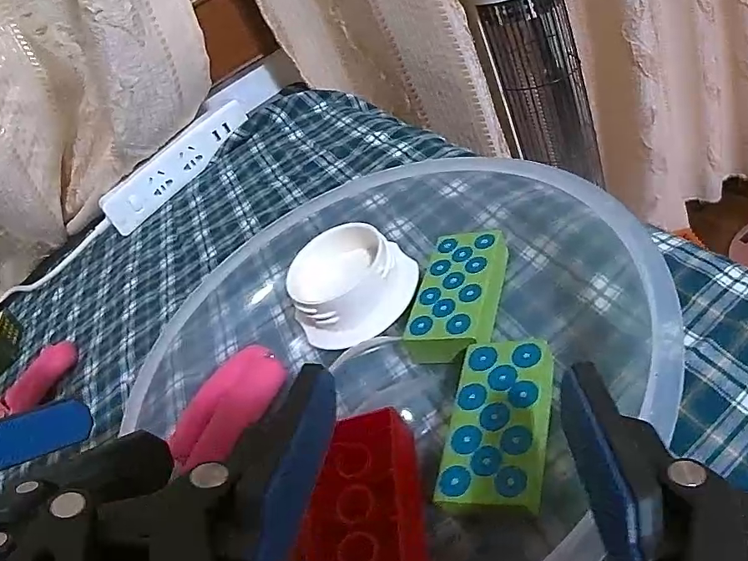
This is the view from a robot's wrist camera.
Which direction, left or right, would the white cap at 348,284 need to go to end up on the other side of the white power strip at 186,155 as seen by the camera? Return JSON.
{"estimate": "left"}

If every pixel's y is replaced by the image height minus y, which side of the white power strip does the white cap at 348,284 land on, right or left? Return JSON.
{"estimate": "right"}

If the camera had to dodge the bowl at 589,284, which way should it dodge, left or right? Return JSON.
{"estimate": "left"}

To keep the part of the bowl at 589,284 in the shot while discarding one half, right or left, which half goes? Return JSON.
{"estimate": "left"}

